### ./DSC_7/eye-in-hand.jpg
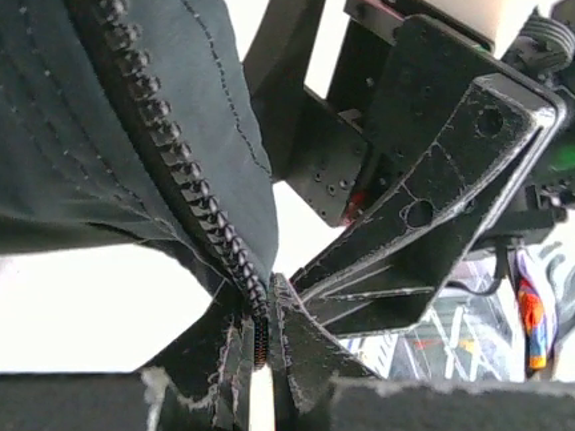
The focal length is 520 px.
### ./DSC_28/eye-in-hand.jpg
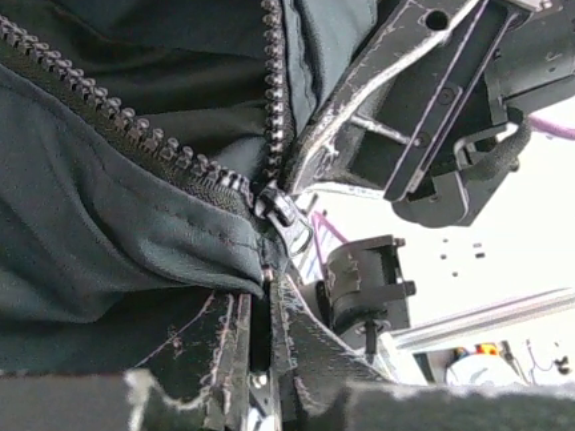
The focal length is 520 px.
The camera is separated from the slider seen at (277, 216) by thirteen centimetres.
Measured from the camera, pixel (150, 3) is seventeen centimetres away.
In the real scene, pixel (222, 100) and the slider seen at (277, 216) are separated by five centimetres, point to point.
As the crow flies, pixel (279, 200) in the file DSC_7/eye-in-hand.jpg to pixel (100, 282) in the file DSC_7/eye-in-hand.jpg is sixteen centimetres.
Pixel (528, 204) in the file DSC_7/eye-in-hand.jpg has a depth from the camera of thirty-nine centimetres.
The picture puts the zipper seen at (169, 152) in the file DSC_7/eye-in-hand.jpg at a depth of nine centimetres.
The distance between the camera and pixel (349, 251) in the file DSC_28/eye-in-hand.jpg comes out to forty-eight centimetres.
